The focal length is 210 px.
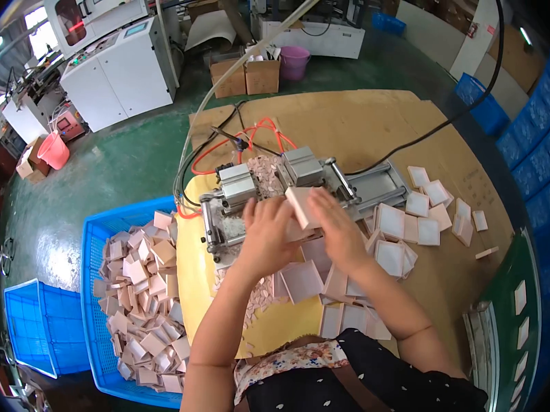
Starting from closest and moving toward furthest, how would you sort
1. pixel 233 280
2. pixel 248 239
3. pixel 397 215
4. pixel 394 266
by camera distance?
pixel 233 280, pixel 248 239, pixel 394 266, pixel 397 215

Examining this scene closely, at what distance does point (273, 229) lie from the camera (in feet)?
1.084

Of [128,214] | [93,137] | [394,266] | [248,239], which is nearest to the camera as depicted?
[248,239]

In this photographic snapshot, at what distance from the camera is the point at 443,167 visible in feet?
2.085

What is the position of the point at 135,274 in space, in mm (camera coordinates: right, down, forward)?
(-537, 263, 655)

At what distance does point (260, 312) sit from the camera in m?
0.437

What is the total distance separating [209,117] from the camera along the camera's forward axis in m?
0.693

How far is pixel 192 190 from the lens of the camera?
1.900 feet

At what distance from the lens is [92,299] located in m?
0.577

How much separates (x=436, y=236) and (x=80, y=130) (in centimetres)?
304.9

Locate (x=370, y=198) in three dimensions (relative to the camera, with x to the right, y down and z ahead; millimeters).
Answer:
(263, -21, 541)

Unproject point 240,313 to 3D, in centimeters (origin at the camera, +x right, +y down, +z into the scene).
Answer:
(-5.6, 17.5, 30.8)

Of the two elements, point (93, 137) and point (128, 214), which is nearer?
point (128, 214)

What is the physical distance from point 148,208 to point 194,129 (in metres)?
0.384

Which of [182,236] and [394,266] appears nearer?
[394,266]

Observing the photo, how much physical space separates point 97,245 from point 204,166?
700mm

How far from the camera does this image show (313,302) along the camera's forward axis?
43.9 cm

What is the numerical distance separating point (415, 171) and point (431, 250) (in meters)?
0.275

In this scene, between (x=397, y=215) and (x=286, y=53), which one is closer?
(x=397, y=215)

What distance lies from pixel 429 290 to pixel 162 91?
2.111 m

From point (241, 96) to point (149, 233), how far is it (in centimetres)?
157.5

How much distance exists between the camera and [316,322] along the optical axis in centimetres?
41.9

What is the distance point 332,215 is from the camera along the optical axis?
0.335 meters
